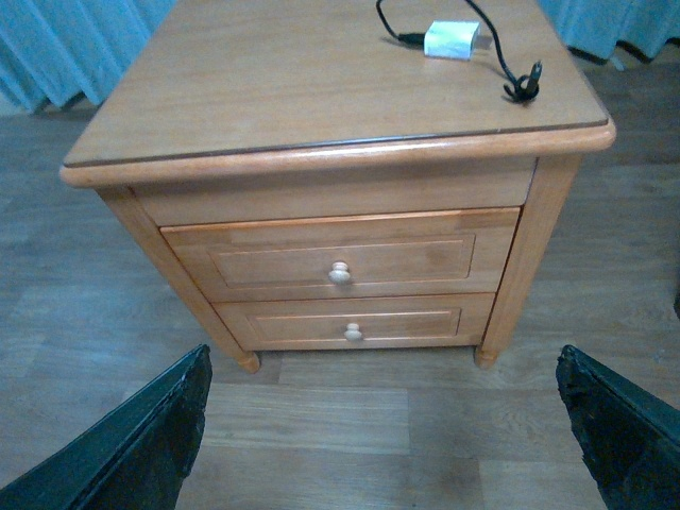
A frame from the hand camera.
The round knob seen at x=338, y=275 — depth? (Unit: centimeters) Its depth is about 46.6cm.
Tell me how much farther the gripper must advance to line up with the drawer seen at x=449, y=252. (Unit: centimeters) 32.4cm along the approach axis.
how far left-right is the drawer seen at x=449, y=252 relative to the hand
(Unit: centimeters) 10.9cm to the right, roughly.
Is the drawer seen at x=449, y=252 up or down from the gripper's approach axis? You'd move down.
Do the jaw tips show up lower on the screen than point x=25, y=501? No.
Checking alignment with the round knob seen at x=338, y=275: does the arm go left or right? Left.
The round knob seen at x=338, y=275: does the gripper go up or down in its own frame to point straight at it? It's down in the gripper's frame.
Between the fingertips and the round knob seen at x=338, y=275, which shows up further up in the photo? The round knob seen at x=338, y=275 is further up in the photo.
